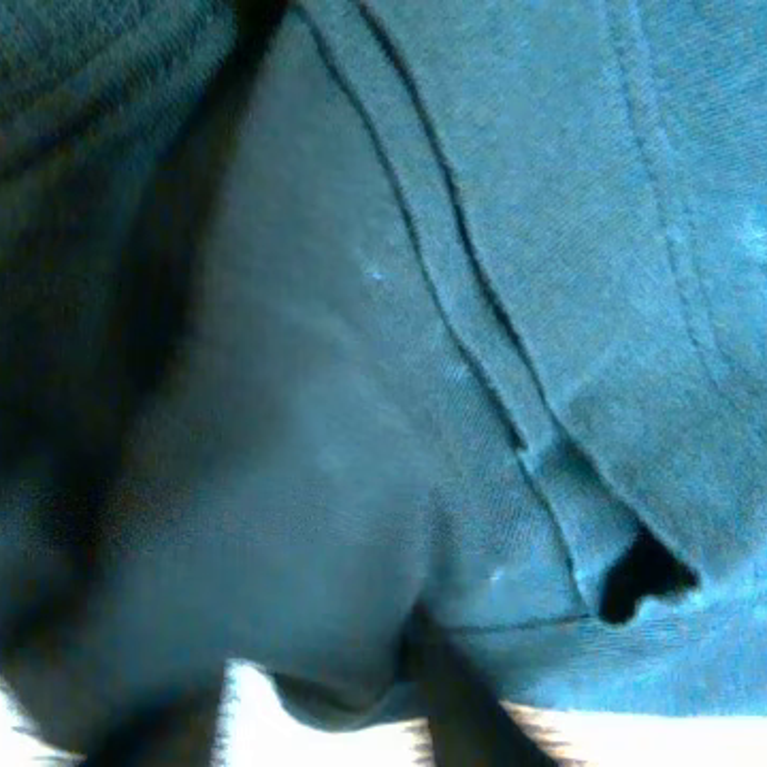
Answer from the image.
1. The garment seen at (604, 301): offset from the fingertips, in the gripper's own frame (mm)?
right: 41, up: 39, forward: 25
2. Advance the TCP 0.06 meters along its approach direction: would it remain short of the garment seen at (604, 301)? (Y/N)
N
